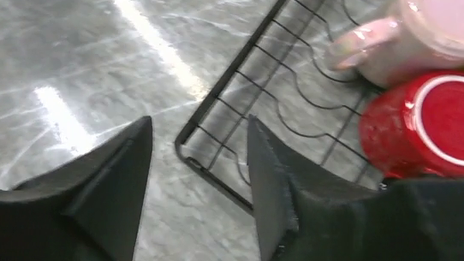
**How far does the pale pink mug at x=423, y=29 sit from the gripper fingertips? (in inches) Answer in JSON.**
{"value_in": 7.7}

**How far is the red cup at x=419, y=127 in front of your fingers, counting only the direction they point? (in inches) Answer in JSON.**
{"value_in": 2.2}

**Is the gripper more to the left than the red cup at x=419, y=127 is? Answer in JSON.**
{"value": true}

